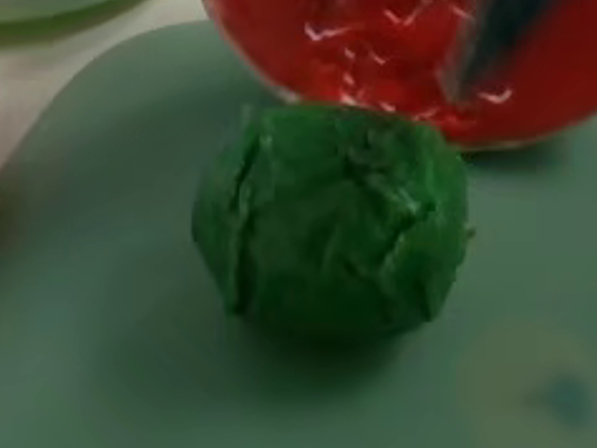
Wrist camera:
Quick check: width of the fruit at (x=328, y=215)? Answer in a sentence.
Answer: The width across the fruit at (x=328, y=215) works out to 5.9 centimeters.
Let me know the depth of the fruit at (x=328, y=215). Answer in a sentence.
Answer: The fruit at (x=328, y=215) is at a depth of 20.5 centimeters.
